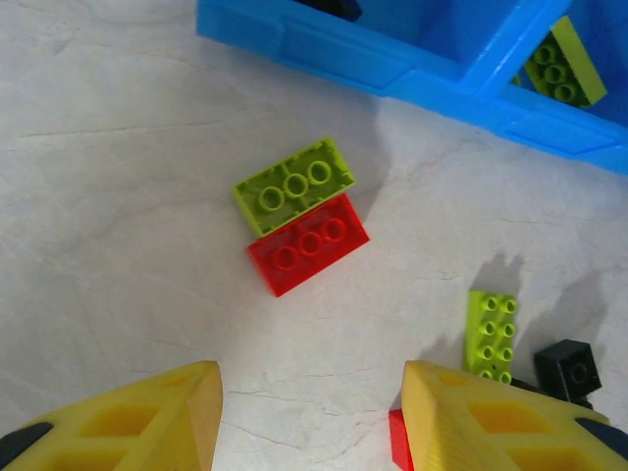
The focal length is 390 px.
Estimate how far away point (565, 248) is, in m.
0.296
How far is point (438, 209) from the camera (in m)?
0.265
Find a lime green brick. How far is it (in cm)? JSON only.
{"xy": [310, 177], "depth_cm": 21.7}
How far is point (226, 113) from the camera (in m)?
0.227
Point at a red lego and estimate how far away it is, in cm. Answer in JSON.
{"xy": [317, 239], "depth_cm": 21.6}
